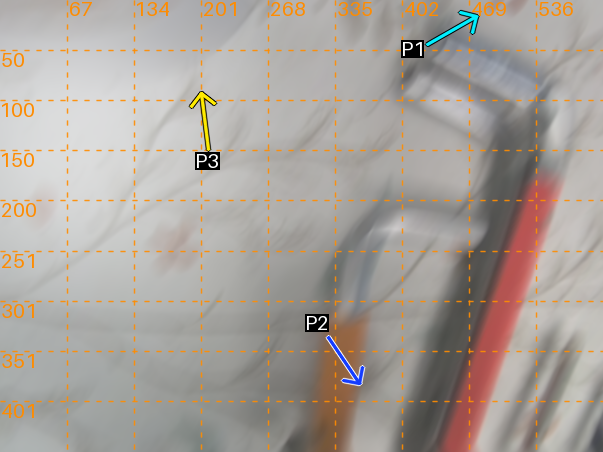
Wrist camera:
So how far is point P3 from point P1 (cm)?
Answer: 8.4
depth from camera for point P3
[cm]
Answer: 10.4
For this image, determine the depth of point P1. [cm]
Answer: 10.7
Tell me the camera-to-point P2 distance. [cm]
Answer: 10.7
